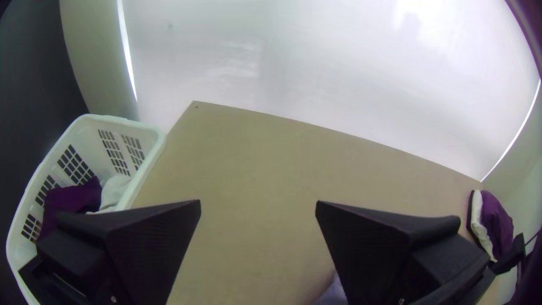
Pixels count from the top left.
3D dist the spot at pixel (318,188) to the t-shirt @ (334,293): 19 centimeters.
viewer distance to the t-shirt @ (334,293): 22 centimeters.
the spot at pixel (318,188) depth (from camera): 35 centimeters.
